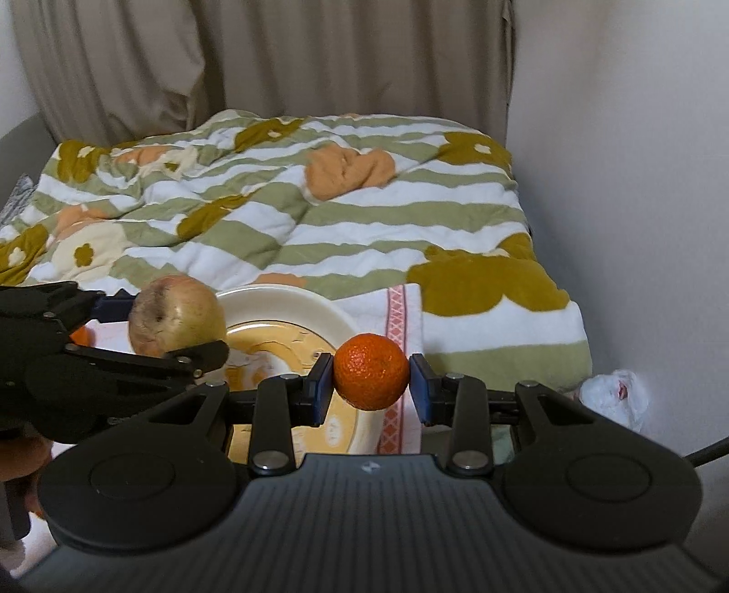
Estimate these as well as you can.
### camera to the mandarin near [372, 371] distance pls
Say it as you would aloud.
thirteen centimetres

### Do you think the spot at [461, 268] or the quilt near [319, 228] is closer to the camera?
the spot at [461, 268]

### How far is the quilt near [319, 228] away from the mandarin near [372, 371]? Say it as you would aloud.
fifty-nine centimetres

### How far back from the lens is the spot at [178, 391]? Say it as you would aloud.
thirteen centimetres

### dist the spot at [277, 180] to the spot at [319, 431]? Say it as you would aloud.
sixty-two centimetres

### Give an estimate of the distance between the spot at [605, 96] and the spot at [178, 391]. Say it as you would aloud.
seventy-nine centimetres

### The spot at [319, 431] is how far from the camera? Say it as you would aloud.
twenty-two centimetres

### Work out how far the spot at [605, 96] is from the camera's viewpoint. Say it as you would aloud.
forty-nine centimetres

